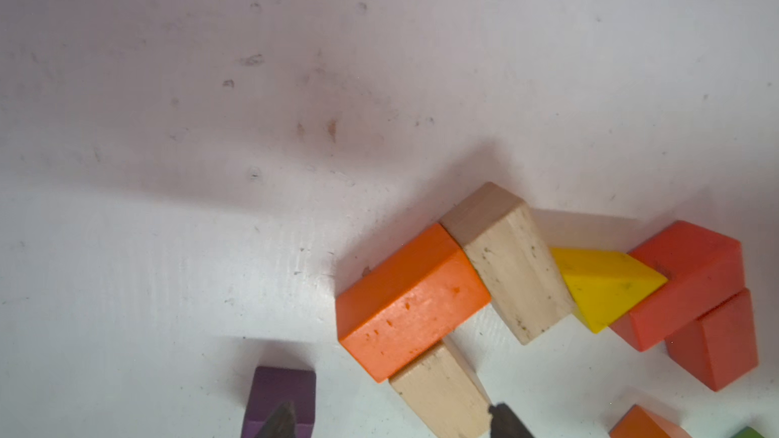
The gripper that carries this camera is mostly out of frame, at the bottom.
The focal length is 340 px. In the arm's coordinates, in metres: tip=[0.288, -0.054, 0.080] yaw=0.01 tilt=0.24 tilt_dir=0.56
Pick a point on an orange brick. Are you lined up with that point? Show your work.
Orange brick: at (399, 310)
Where the gripper would land: (367, 330)
Error right in the image: about 0.013 m
Error up in the image: about 0.007 m
Image right, in the arm's axes = (cos(yaw), sin(yaw)) = (cos(0.01), sin(0.01)) = (1.000, 0.010)
Image up, in the arm's axes = (-sin(yaw), cos(yaw)) = (-0.010, 1.000)
Move = error right * image right + error up * image up = 0.013 * (1.000, 0.010) + 0.007 * (-0.010, 1.000) = (0.013, 0.007) m
New position = tip + move = (0.288, -0.054) + (0.013, 0.007) = (0.301, -0.047) m
Distance to move = sqrt(0.013^2 + 0.007^2) = 0.015 m
Lined up (within 0.02 m)? 0.015 < 0.02, so yes
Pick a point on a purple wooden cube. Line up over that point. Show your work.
Purple wooden cube: at (281, 385)
Where the gripper would land: (367, 330)
Error right in the image: about -0.038 m
Error up in the image: about -0.037 m
Image right, in the arm's axes = (cos(yaw), sin(yaw)) = (cos(0.01), sin(0.01)) = (1.000, 0.010)
Image up, in the arm's axes = (-sin(yaw), cos(yaw)) = (-0.010, 1.000)
Move = error right * image right + error up * image up = -0.038 * (1.000, 0.010) + (-0.037) * (-0.010, 1.000) = (-0.038, -0.037) m
New position = tip + move = (0.288, -0.054) + (-0.038, -0.037) = (0.250, -0.091) m
Distance to move = sqrt((-0.038)^2 + (-0.037)^2) = 0.053 m
Lined up to begin with (within 0.02 m)? 0.053 >= 0.02, so no
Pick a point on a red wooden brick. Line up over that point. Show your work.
Red wooden brick: at (714, 346)
Where the gripper would land: (367, 330)
Error right in the image: about 0.183 m
Error up in the image: about -0.035 m
Image right, in the arm's axes = (cos(yaw), sin(yaw)) = (cos(0.01), sin(0.01)) = (1.000, 0.010)
Image up, in the arm's axes = (-sin(yaw), cos(yaw)) = (-0.010, 1.000)
Move = error right * image right + error up * image up = 0.183 * (1.000, 0.010) + (-0.035) * (-0.010, 1.000) = (0.183, -0.033) m
New position = tip + move = (0.288, -0.054) + (0.183, -0.033) = (0.471, -0.087) m
Distance to move = sqrt(0.183^2 + (-0.033)^2) = 0.186 m
Lined up to begin with (within 0.02 m)? 0.186 >= 0.02, so no
